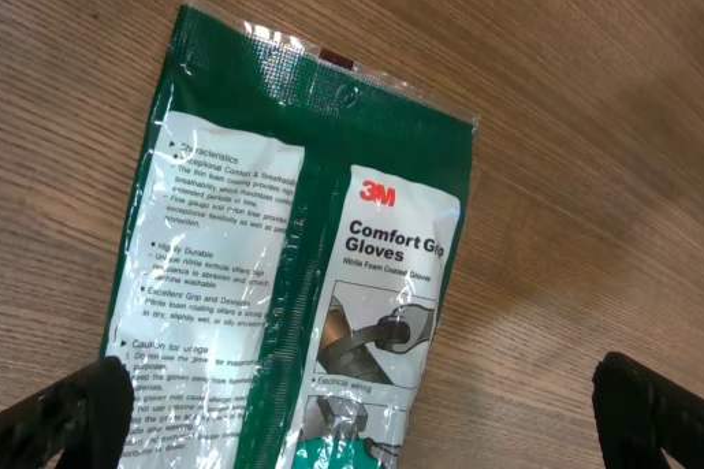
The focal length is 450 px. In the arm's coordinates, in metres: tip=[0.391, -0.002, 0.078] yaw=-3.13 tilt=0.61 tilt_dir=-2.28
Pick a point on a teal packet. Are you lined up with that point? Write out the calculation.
Teal packet: at (300, 189)
Going straight down, the gripper lands at: (271, 309)
Offset right in the picture ≈ 0.011 m
Offset up in the picture ≈ 0.046 m
Picture right, in the arm's axes = (cos(yaw), sin(yaw)) = (cos(-3.13), sin(-3.13)) = (-1.000, -0.012)
Picture up, in the arm's axes = (-sin(yaw), cos(yaw)) = (0.012, -1.000)
Move = offset right × picture right + offset up × picture up = 0.011 × (-1.000, -0.012) + 0.046 × (0.012, -1.000) = (-0.010, -0.046) m
Target = tip + move = (0.391, -0.002) + (-0.010, -0.046) = (0.381, -0.048) m
Distance to move = √((-0.010)² + (-0.046)²) = 0.047 m
Lined up (within 0.02 m)? 0.047 ≥ 0.02, so no
